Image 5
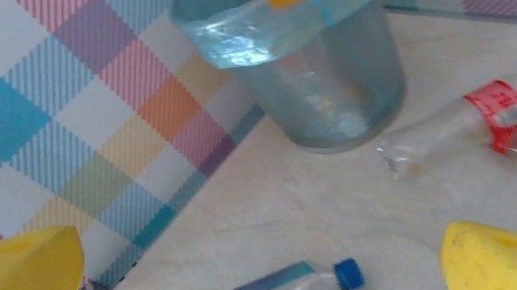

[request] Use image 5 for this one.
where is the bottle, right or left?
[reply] Right.
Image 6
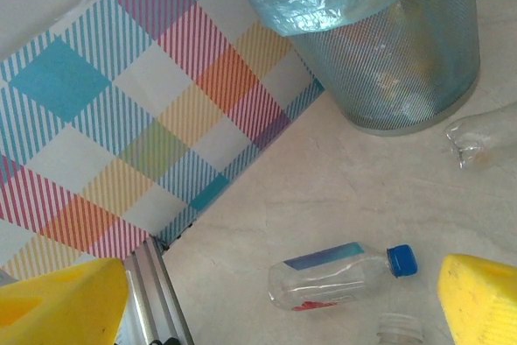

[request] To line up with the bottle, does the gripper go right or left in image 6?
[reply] Right.
